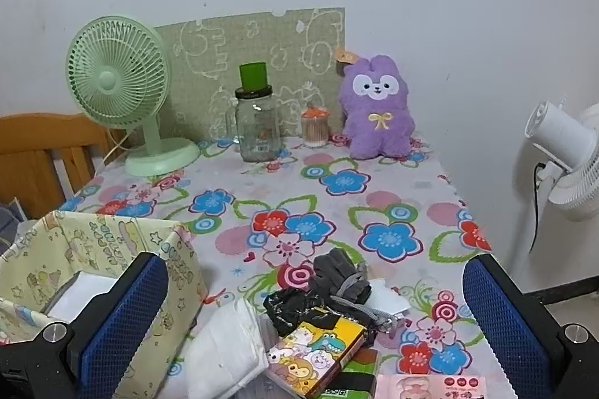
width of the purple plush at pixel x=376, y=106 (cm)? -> Best guess: 13 centimeters.
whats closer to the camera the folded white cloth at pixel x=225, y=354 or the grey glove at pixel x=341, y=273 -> Should be the folded white cloth.
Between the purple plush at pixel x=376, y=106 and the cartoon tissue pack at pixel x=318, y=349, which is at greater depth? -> Probably the purple plush.
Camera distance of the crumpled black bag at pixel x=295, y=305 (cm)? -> I'd say 30 centimeters.
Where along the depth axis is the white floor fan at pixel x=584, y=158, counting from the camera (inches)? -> That's 23 inches.
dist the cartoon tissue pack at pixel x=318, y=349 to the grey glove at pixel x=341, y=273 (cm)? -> Approximately 10 centimeters.
